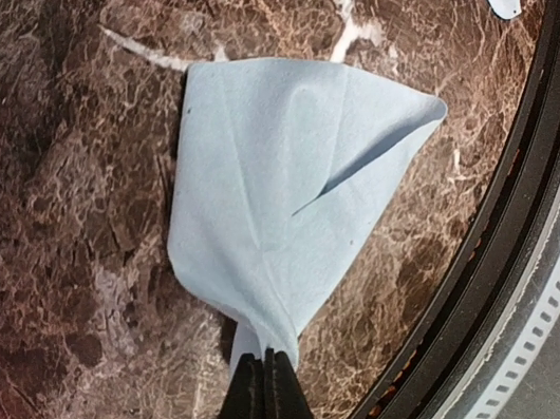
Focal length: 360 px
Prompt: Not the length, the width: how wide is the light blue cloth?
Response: 8.2 cm.

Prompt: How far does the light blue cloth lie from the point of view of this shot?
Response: 13.1 cm.

